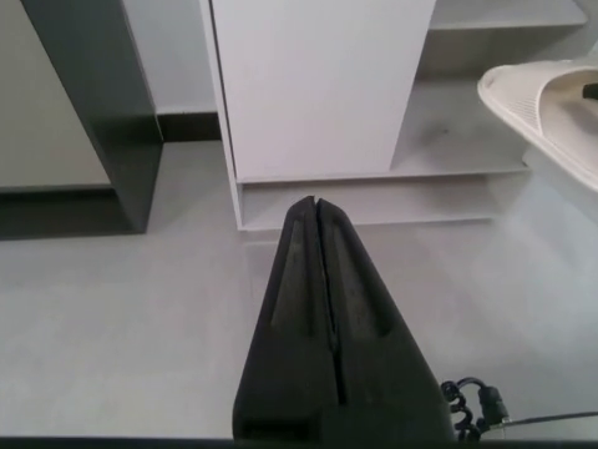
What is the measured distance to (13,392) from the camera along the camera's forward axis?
1.775 ft

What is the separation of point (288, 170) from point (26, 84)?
1.098 ft

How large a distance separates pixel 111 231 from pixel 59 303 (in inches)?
5.44

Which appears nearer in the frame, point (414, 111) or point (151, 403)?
point (151, 403)

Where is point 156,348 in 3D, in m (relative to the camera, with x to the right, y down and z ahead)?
(-0.209, 0.181, 0.584)

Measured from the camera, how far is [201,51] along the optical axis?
0.708 m

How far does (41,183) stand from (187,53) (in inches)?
12.86

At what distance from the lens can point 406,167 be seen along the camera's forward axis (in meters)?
0.618

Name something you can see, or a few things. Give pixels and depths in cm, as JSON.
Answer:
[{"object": "floor", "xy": [72, 324], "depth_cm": 59.9}]

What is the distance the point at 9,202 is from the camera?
0.689 meters

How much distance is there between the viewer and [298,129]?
53.2cm

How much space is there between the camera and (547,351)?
60.4 cm

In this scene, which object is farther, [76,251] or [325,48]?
[76,251]

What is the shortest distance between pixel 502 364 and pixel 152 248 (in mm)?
569

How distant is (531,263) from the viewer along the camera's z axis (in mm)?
690

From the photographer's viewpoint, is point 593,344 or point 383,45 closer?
point 383,45

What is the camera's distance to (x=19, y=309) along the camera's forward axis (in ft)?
1.996

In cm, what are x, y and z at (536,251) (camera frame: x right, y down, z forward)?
(40.0, 4.5, 70.5)
